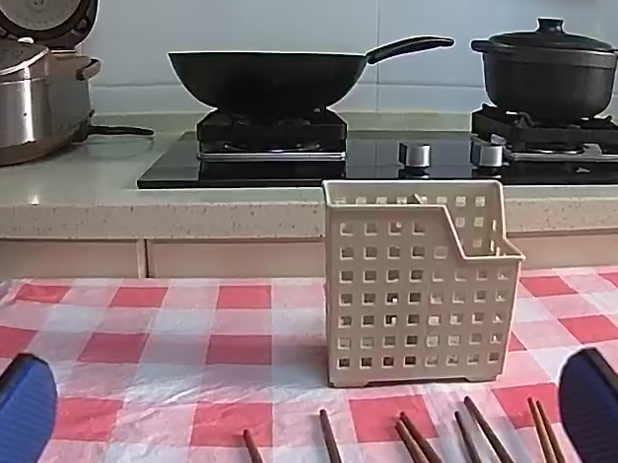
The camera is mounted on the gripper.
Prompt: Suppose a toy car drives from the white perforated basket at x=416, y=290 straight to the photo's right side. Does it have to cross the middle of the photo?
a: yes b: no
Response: b

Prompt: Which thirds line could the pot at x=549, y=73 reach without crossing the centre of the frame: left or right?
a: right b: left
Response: a

